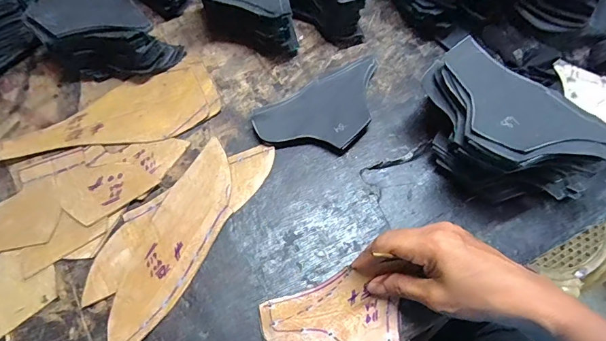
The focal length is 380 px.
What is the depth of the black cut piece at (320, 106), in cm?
39.7
